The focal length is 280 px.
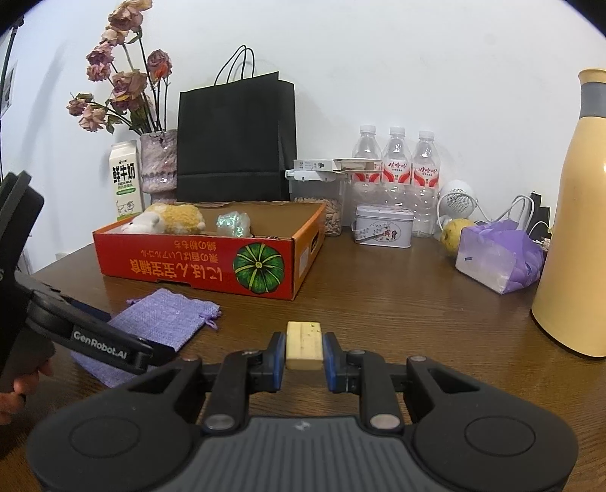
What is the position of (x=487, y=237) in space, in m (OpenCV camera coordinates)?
(0.250, -0.048, 0.324)

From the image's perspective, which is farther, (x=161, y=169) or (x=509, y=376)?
(x=161, y=169)

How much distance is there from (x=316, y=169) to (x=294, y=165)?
0.232 feet

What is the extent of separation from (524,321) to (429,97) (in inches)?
19.06

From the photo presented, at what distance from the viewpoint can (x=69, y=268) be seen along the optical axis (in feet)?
1.311

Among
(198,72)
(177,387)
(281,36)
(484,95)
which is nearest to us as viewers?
(177,387)

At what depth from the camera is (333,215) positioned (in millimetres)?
518

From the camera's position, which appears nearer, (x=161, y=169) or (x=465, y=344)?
(x=465, y=344)

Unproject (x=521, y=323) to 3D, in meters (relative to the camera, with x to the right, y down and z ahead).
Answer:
(0.250, 0.059, 0.249)

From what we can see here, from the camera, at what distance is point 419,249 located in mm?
474

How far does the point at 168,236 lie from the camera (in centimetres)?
30.5

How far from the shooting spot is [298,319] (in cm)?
27.4

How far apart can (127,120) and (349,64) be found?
1.790ft

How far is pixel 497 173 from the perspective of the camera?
1.609 feet

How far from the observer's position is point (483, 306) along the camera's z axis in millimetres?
289

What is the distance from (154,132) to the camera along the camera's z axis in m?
0.515

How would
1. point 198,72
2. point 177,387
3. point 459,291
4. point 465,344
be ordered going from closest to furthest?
point 177,387, point 465,344, point 459,291, point 198,72

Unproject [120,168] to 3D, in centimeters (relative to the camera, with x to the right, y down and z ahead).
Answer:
(-43.8, -24.8, 53.1)

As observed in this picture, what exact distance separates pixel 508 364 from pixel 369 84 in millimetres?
572

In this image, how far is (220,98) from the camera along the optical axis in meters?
0.478

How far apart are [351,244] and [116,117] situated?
62.4cm

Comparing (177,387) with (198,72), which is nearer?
(177,387)

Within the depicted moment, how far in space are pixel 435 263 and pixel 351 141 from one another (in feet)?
1.055
